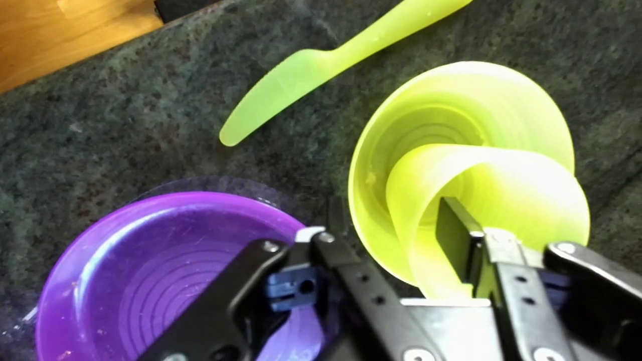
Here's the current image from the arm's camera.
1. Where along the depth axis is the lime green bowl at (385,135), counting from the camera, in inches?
8.8 inches
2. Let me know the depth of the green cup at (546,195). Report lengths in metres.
0.162 metres
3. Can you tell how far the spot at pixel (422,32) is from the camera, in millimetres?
217 millimetres
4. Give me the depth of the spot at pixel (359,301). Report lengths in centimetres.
8.7 centimetres
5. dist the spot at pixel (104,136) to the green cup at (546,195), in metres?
0.231 metres
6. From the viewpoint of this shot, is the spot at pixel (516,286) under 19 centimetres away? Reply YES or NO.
YES
